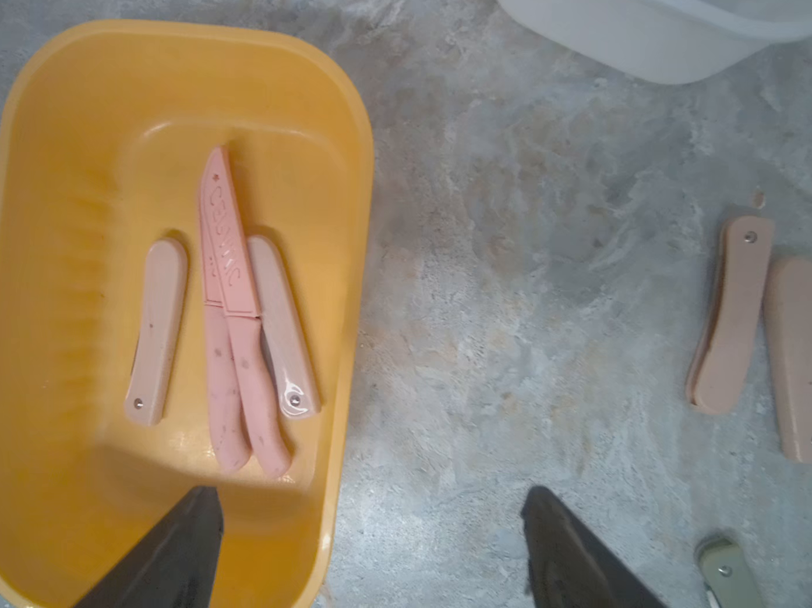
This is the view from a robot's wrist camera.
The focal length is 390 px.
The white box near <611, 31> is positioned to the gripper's right.
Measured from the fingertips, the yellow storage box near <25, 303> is 19.8 cm away.
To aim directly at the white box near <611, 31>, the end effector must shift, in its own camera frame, up.
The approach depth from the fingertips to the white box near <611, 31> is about 15.4 cm.
